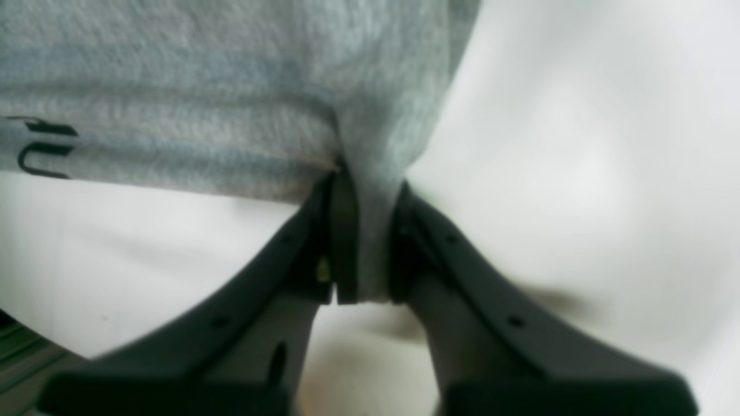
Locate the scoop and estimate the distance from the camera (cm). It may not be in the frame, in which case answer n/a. n/a
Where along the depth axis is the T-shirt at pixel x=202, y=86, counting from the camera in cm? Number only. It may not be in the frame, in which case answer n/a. 12.3
